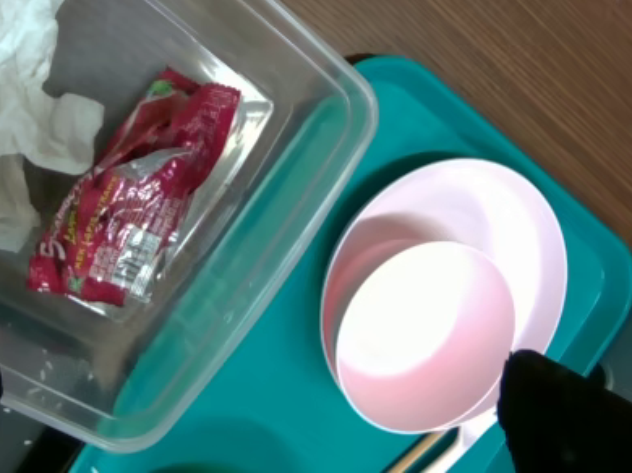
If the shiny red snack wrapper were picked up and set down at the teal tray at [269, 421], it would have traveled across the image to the right.
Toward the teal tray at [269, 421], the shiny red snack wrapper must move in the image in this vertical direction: down.
